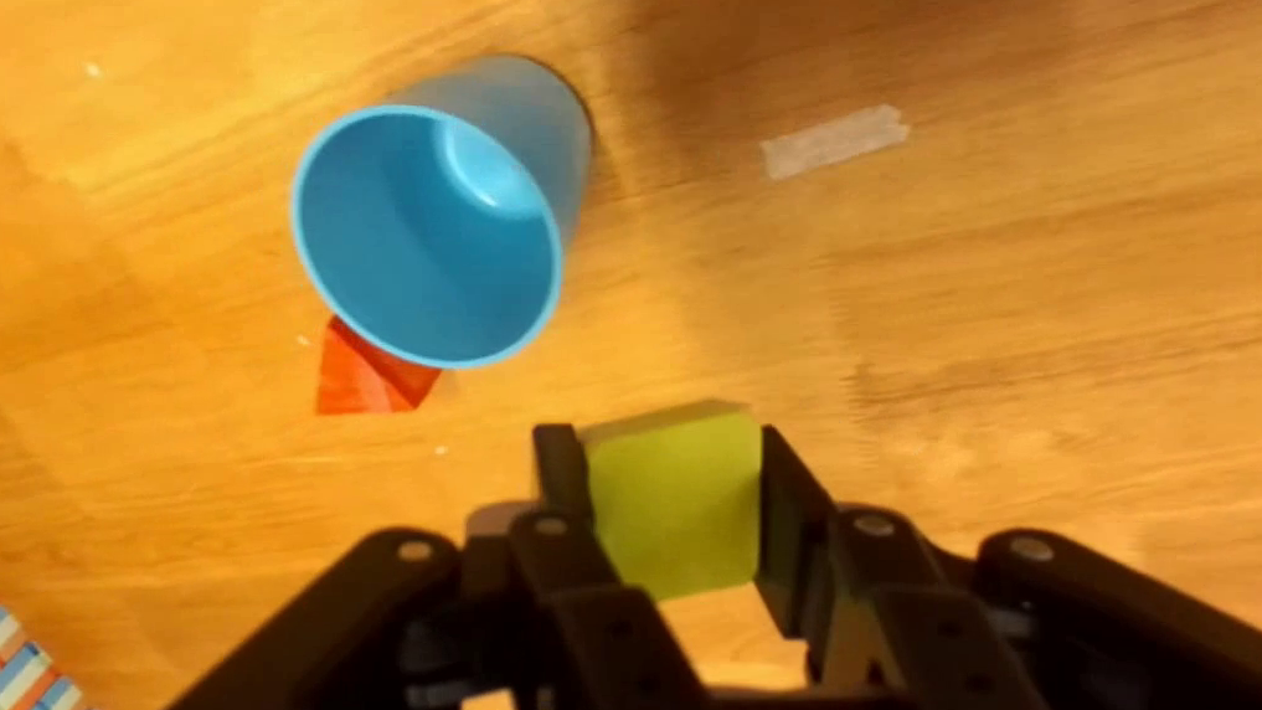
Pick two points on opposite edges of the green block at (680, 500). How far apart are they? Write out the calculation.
True size ≈ 3.1 cm
Endpoints: (666, 412), (696, 592)
Size in the image = √((696 − 666)² + (592 − 412)²) = 182 px
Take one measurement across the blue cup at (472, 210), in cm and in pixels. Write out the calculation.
True size ≈ 7.5 cm
Endpoints: (300, 169), (570, 234)
Size in the image = √((570 − 300)² + (234 − 169)²) = 278 px
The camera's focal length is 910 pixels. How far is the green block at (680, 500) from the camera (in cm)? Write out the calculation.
Distance = focal length × true size / size in the image = 910 × 3.1 / 182 = 15.5 cm
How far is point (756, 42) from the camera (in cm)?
26.9
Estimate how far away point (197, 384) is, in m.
0.436
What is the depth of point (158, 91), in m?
0.345
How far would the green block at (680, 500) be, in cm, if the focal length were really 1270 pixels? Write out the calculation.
Distance = focal length × true size / size in the image = 1270 × 3.1 / 182 = 21.6 cm
